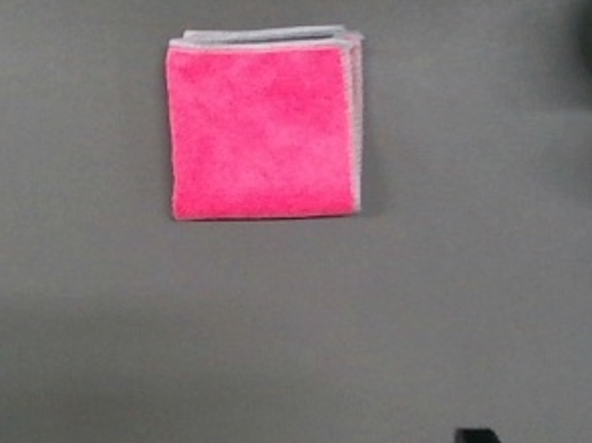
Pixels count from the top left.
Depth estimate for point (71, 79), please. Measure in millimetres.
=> 507
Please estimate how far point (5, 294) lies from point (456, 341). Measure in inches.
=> 12.1
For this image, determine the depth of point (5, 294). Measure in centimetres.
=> 52.8
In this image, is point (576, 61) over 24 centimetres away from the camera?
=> Yes
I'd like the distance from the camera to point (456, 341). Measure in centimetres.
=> 52.5
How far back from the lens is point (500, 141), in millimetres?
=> 508
